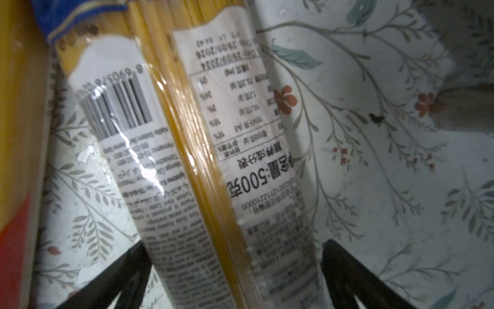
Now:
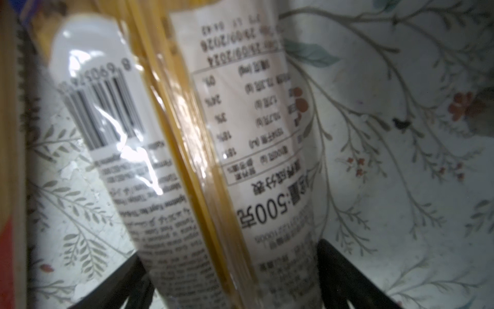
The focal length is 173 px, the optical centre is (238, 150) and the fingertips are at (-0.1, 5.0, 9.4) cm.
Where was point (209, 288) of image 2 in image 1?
[206, 256]
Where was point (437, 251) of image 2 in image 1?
[418, 237]
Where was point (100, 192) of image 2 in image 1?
[112, 175]
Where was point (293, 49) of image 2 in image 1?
[283, 53]
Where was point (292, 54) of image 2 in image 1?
[282, 58]
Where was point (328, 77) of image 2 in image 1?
[313, 77]
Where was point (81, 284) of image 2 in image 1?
[85, 268]
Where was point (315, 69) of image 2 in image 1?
[302, 71]
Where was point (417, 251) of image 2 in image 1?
[400, 237]
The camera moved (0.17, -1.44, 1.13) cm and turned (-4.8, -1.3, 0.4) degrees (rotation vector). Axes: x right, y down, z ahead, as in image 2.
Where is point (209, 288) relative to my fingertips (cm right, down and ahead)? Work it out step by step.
In image 1: (206, 256)
Lens distortion: small
Without the rotation = (206, 256) rotated by (4.8, 1.3, -0.4) degrees = (212, 237)
Disparity in y = 237 − 288 = -51 px
Pixels from centre = 237 − 150 = 87 px
Depth = (focal length × move down − pixels from centre × move ahead) / disparity = (173 × (-1.44) − 87 × 1.13) / (-51) = (-249.12 − 98.31) / (-51) = -347.43 / (-51) = 6.8 cm
Right of the camera ≈ -1.1 cm
Down from the camera ≈ 5.1 cm
From the fingertips = (right, down, depth) − fingertips = (-1.1, 5.1, 6.8) − (-0.1, 5.0, 9.4) = (-1.0, 0.1, -2.6) cm
Would the fingertips close on that exact spot? maybe
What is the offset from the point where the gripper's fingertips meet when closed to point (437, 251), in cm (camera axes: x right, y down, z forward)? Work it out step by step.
In image 1: (418, 237)
Lens distortion: small
Without the rotation = (418, 237) rotated by (4.8, 1.3, -0.4) degrees = (420, 220)
Disparity in y = 220 − 251 = -31 px
Pixels from centre = 220 − 150 = 70 px
Depth = (focal length × move down − pixels from centre × move ahead) / disparity = (173 × (-1.44) − 70 × 1.13) / (-31) = (-249.12 − 79.1) / (-31) = -328.22 / (-31) = 10.6 cm
Right of the camera ≈ 12.2 cm
Down from the camera ≈ 5.8 cm
From the fingertips = (right, down, depth) − fingertips = (12.2, 5.8, 10.6) − (-0.1, 5.0, 9.4) = (12.3, 0.8, 1.2) cm
Would the fingertips close on that exact spot? no
